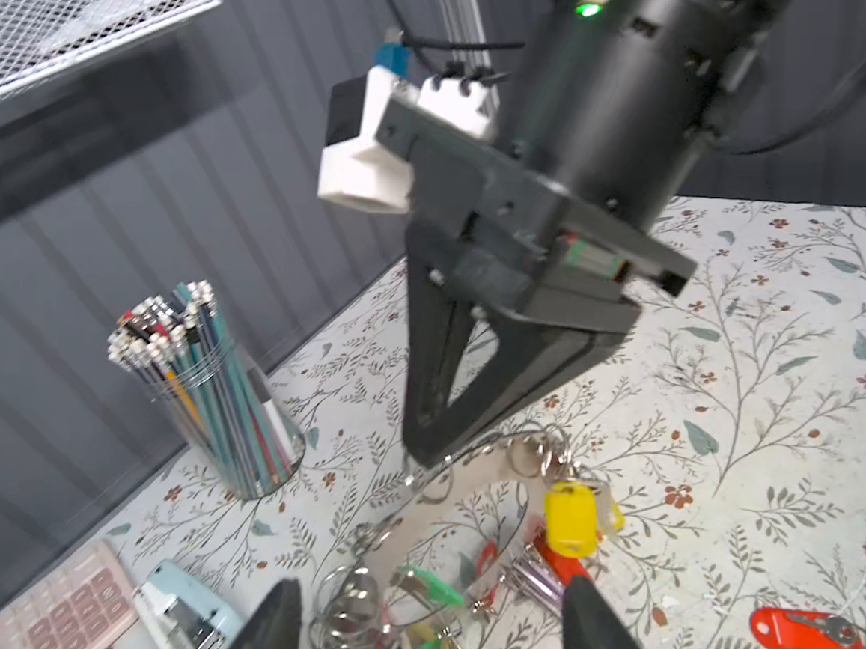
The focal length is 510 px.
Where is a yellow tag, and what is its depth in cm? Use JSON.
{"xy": [569, 498], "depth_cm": 22.7}
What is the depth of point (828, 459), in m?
0.34
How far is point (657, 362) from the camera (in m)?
0.44
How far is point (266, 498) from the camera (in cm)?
47.6
